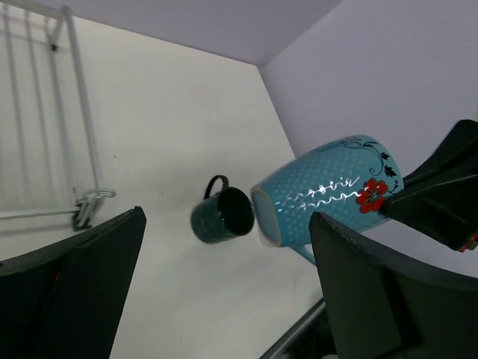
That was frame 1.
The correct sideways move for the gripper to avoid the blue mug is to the left.
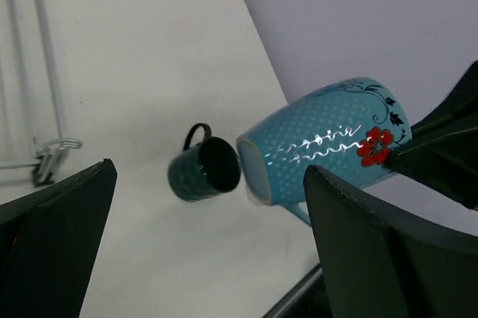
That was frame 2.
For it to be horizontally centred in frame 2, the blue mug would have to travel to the left.
